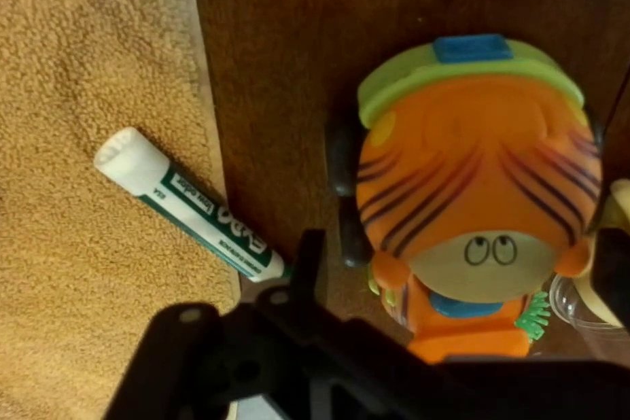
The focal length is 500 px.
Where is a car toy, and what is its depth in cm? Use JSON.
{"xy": [482, 108], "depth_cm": 13.7}
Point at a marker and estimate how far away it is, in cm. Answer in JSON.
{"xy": [202, 219], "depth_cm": 19.2}
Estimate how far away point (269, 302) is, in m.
0.114
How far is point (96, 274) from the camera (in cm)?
23.2
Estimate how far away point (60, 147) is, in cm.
18.2
